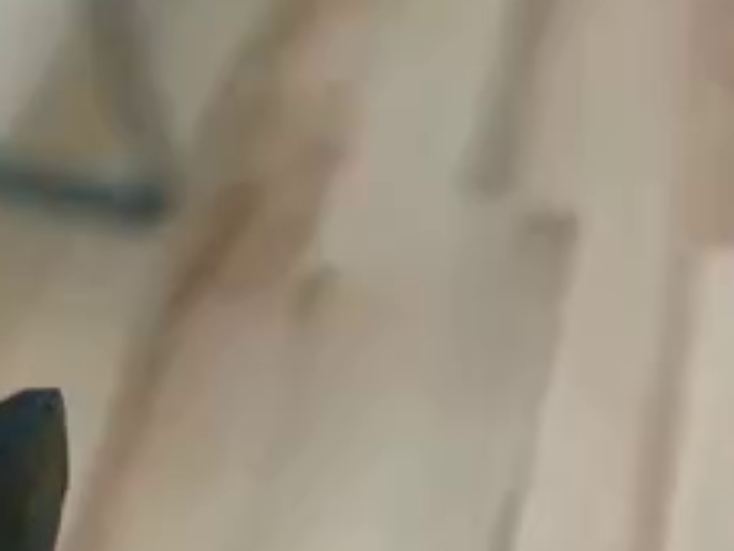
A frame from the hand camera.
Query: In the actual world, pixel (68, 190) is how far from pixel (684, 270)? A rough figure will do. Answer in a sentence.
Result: They're about 22 cm apart.
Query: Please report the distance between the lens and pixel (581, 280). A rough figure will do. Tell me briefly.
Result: Roughly 36 cm.
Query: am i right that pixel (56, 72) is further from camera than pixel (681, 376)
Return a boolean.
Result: True
